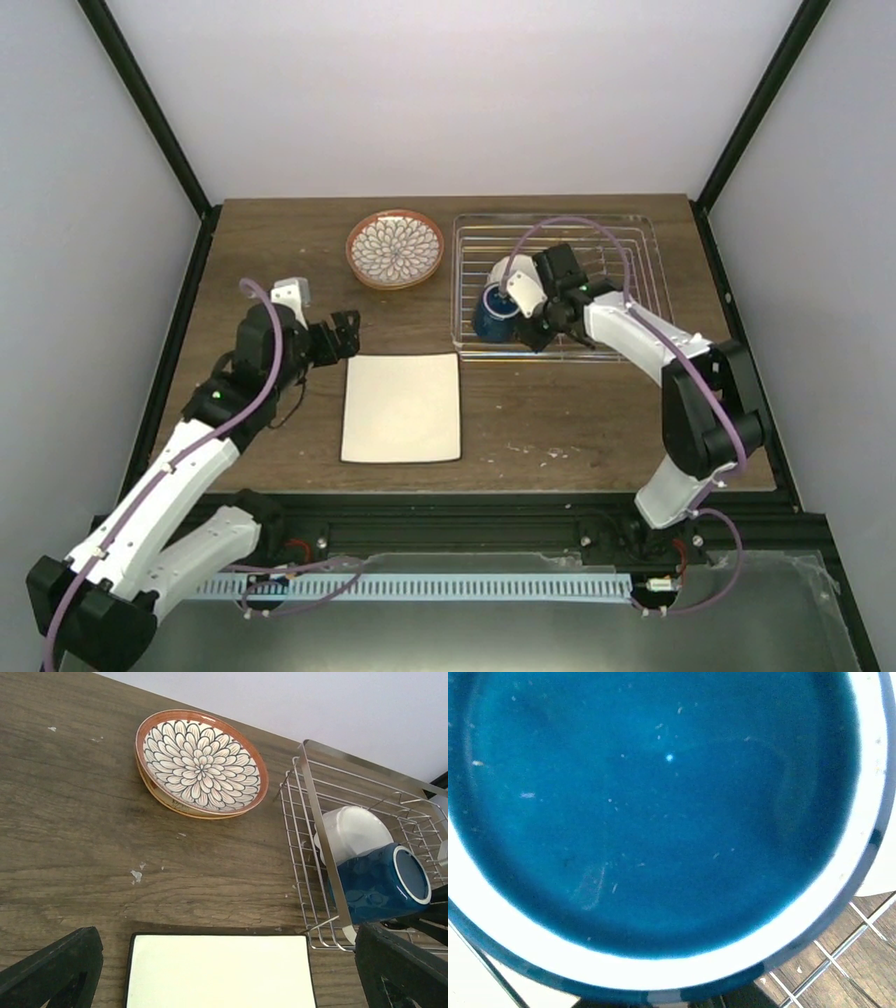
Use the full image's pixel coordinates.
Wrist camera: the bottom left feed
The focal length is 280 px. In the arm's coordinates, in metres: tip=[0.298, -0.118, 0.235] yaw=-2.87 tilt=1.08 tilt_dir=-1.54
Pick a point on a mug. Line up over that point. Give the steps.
Mug: at (378, 882)
Spot straight below the gripper: (140, 994)
Gap right in the picture ≈ 0.225 m
Gap up in the picture ≈ 0.107 m
Picture right, in the arm's axes = (cos(yaw), sin(yaw)) = (cos(-2.87), sin(-2.87)) = (-0.963, -0.268)
Picture up, in the arm's axes = (-sin(yaw), cos(yaw)) = (0.268, -0.963)
Move = gap right × picture right + gap up × picture up = 0.225 × (-0.963, -0.268) + 0.107 × (0.268, -0.963) = (-0.188, -0.163) m
Target = tip + move = (0.298, -0.118) + (-0.188, -0.163) = (0.110, -0.281) m
Distance to move = √((-0.188)² + (-0.163)²) = 0.249 m
Already lined up (within 0.02 m)? 0.249 ≥ 0.02, so no
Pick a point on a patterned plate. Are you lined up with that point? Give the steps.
Patterned plate: at (201, 763)
Spot straight below the gripper: (140, 994)
Gap right in the picture ≈ 0.039 m
Gap up in the picture ≈ 0.323 m
Picture right, in the arm's axes = (cos(yaw), sin(yaw)) = (cos(-2.87), sin(-2.87)) = (-0.963, -0.268)
Picture up, in the arm's axes = (-sin(yaw), cos(yaw)) = (0.268, -0.963)
Move = gap right × picture right + gap up × picture up = 0.039 × (-0.963, -0.268) + 0.323 × (0.268, -0.963) = (0.049, -0.322) m
Target = tip + move = (0.298, -0.118) + (0.049, -0.322) = (0.347, -0.440) m
Distance to move = √(0.049² + (-0.322)²) = 0.326 m
Lined up (within 0.02 m)? 0.326 ≥ 0.02, so no
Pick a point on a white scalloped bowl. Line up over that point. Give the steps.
White scalloped bowl: at (353, 831)
Spot straight below the gripper: (140, 994)
Gap right in the picture ≈ 0.278 m
Gap up in the picture ≈ 0.226 m
Picture right, in the arm's axes = (cos(yaw), sin(yaw)) = (cos(-2.87), sin(-2.87)) = (-0.963, -0.268)
Picture up, in the arm's axes = (-sin(yaw), cos(yaw)) = (0.268, -0.963)
Move = gap right × picture right + gap up × picture up = 0.278 × (-0.963, -0.268) + 0.226 × (0.268, -0.963) = (-0.207, -0.292) m
Target = tip + move = (0.298, -0.118) + (-0.207, -0.292) = (0.091, -0.410) m
Distance to move = √((-0.207)² + (-0.292)²) = 0.358 m
Already lined up (within 0.02 m)? 0.358 ≥ 0.02, so no
